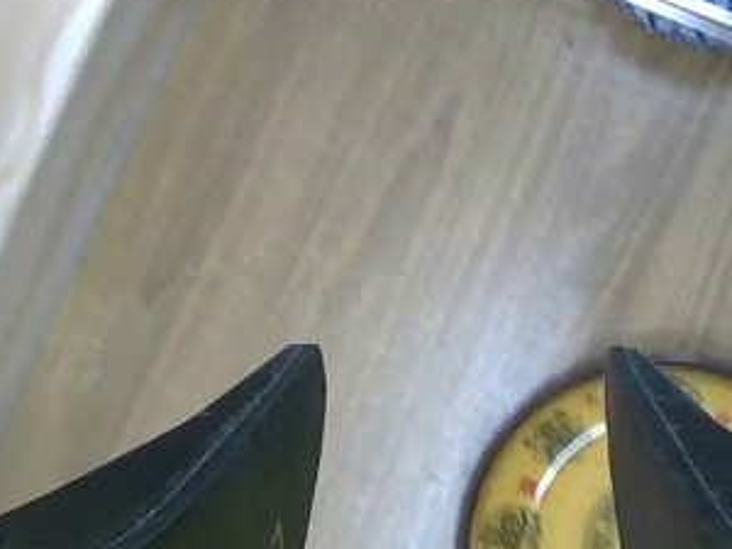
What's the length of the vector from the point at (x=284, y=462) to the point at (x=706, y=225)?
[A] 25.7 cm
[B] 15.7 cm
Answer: [A] 25.7 cm
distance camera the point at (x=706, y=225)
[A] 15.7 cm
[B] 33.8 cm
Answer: [B] 33.8 cm
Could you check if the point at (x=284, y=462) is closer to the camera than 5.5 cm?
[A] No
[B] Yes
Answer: [A] No
